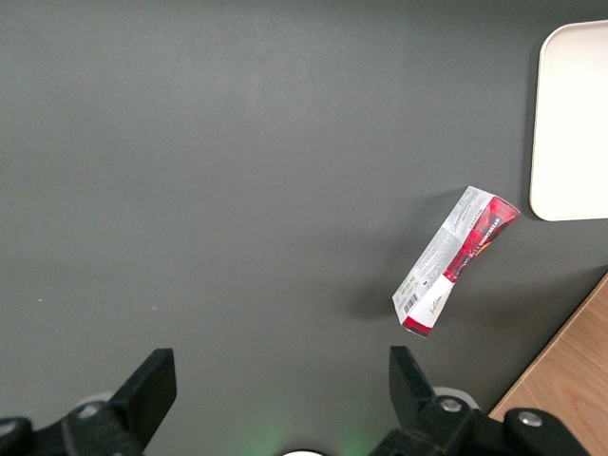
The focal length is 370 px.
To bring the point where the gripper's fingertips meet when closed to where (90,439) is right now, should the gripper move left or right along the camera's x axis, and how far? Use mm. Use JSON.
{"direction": "left", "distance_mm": 41}

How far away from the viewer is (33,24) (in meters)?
0.542

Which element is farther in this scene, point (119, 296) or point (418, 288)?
point (119, 296)

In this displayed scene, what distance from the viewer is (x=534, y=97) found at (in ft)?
1.691

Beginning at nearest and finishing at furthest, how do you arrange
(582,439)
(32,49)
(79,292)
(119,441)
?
(119,441) → (582,439) → (32,49) → (79,292)

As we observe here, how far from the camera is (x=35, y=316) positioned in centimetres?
66.5

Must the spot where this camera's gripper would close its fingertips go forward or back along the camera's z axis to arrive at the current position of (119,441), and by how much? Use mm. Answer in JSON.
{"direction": "back", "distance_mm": 79}

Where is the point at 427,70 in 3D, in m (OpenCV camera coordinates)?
(0.171, -0.229, 0.518)

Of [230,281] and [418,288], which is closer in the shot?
[418,288]

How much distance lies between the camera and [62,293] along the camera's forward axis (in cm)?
64.9

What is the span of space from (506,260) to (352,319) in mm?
261

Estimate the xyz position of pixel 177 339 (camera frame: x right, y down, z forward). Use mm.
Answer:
(-231, 190, 655)

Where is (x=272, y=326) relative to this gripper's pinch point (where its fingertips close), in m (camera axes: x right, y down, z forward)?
(-0.047, 0.108, 0.470)

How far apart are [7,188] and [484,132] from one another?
0.763 metres

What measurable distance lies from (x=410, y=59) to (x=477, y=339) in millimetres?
454

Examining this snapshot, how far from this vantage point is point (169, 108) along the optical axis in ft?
1.826

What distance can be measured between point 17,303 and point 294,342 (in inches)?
19.85

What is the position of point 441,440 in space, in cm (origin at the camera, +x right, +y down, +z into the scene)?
(3.2, 4.9, 8.7)

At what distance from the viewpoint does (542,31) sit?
0.496 m

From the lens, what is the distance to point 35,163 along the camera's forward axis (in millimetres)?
594

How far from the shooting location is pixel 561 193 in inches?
21.29

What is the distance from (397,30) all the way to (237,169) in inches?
11.95

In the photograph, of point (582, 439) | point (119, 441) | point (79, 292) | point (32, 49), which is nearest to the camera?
point (119, 441)

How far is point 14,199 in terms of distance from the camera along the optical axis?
2.006ft

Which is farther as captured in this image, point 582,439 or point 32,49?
point 32,49

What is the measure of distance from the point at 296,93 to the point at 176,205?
259 millimetres

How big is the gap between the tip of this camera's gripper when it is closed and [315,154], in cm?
43.0
